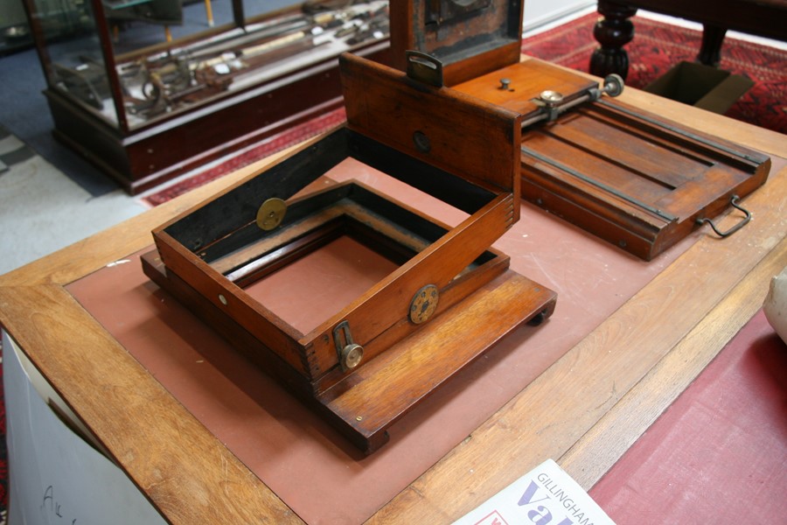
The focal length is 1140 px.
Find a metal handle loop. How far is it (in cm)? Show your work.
Position in the image: (735, 227)
Edge pixels: (700, 225), (748, 210)
Apparent size = √((748 − 700)² + (225 − 210)²) = 50 px
Actual size ≈ 9.2 cm
Distance from the camera = focal length × actual size ÷ apparent size = 1140 × 9.2 ÷ 50 = 209.8 cm
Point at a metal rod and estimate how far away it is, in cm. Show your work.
Position in the image: (682, 133)
Edge pixels: (598, 101), (759, 161)
Apparent size = √((759 − 598)² + (161 − 101)²) = 172 px
Actual size ≈ 33.4 cm
Distance from the camera = focal length × actual size ÷ apparent size = 1140 × 33.4 ÷ 172 = 221.4 cm
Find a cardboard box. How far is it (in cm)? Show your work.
Position in the image: (700, 87)
Edge pixels: (647, 86), (748, 90)
Apparent size = √((748 − 647)² + (90 − 86)²) = 101 px
Actual size ≈ 27.1 cm
Distance from the camera = focal length × actual size ÷ apparent size = 1140 × 27.1 ÷ 101 = 305.9 cm
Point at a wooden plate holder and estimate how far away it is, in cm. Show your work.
Position in the image: (426, 250)
Edge pixels: (237, 348), (517, 131)
Apparent size = √((517 − 237)² + (348 − 131)²) = 354 px
Actual size ≈ 57.0 cm
Distance from the camera = focal length × actual size ÷ apparent size = 1140 × 57.0 ÷ 354 = 183.6 cm
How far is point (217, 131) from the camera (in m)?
3.232
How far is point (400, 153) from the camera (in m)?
1.936
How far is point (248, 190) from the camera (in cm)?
192.1
